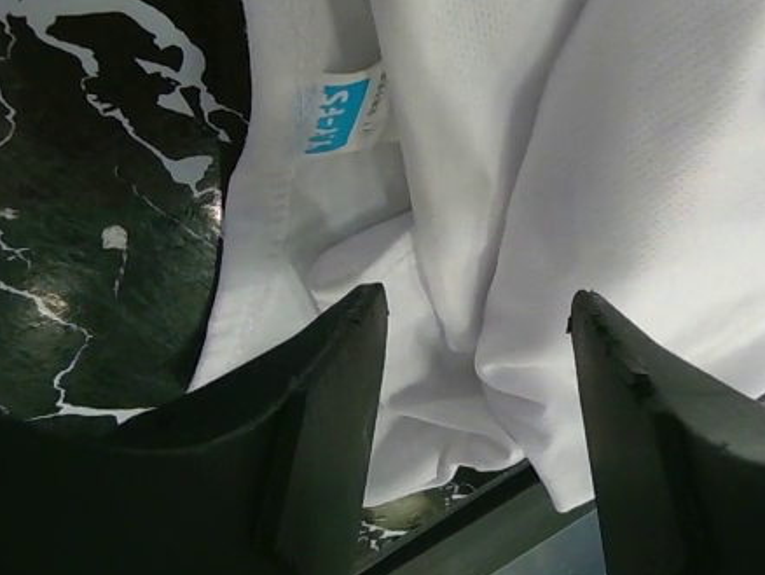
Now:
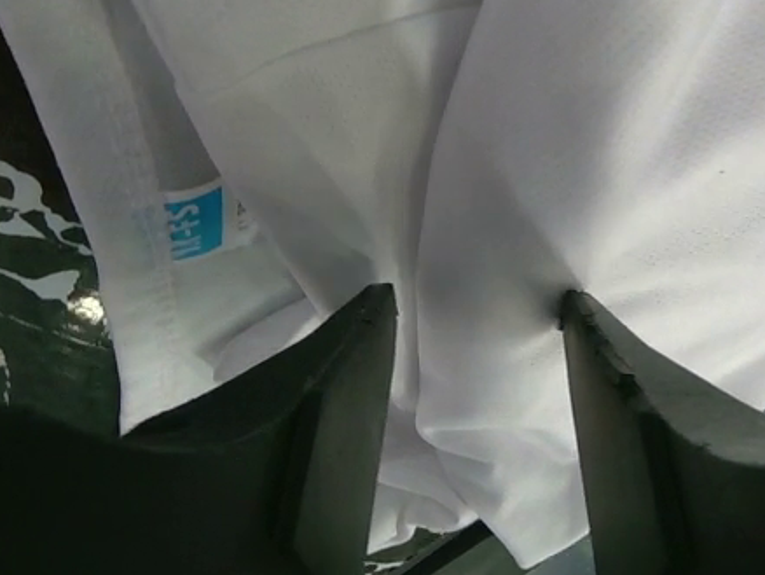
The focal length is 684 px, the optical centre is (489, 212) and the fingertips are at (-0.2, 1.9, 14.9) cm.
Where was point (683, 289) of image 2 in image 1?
[747, 238]
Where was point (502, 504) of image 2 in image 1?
[550, 444]
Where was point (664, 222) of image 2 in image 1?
[762, 157]
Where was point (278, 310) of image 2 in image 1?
[373, 225]
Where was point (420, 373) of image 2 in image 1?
[486, 311]
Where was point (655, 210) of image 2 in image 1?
[760, 142]
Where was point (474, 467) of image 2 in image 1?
[526, 406]
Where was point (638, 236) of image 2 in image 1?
[739, 168]
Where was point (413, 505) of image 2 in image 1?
[458, 445]
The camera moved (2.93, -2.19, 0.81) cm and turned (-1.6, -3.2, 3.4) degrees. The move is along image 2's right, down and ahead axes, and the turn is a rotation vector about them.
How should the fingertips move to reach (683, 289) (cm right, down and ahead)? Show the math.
Match in image 1: (747, 238)
Lens distortion: small
Corrected for the turn = (747, 238) rotated by (1.6, 3.2, -3.4) degrees = (792, 202)
Shift in x = 792 - 683 = 109 px
Pixels from centre = 792 - 489 = 303 px
Depth = (focal length * move right - pixels from centre * move ahead) / shift = (684 * 2.93 - 303 * 0.81) / 109 = (2004.12 - 245.43) / 109 = 1758.69 / 109 = 16.1 cm
Right of the camera = (x - centre x) * depth / focal length = (683 - 489) * 16.1 / 684 = 4.6 cm
Down from the camera = (y - centre y) * depth / focal length = (289 - 212) * 16.1 / 684 = 1.8 cm
From the fingertips = (right, down, depth) - fingertips = (4.6, 1.8, 16.1) - (-0.2, 1.9, 14.9) = (4.8, -0.1, 1.2) cm
Would the fingertips close on that exact spot? maybe
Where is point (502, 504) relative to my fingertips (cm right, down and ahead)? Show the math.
Match in image 1: (550, 444)
Lens distortion: small
Corrected for the turn = (550, 444) rotated by (1.6, 3.2, -3.4) degrees = (601, 419)
Shift in x = 601 - 502 = 99 px
Pixels from centre = 601 - 489 = 112 px
Depth = (focal length * move right - pixels from centre * move ahead) / shift = (684 * 2.93 - 112 * 0.81) / 99 = (2004.12 - 90.72) / 99 = 1913.4 / 99 = 19.3 cm
Right of the camera = (x - centre x) * depth / focal length = (502 - 489) * 19.3 / 684 = 0.4 cm
Down from the camera = (y - centre y) * depth / focal length = (504 - 212) * 19.3 / 684 = 8.2 cm
From the fingertips = (right, down, depth) - fingertips = (0.4, 8.2, 19.3) - (-0.2, 1.9, 14.9) = (0.6, 6.3, 4.4) cm
Would the fingertips close on that exact spot? no
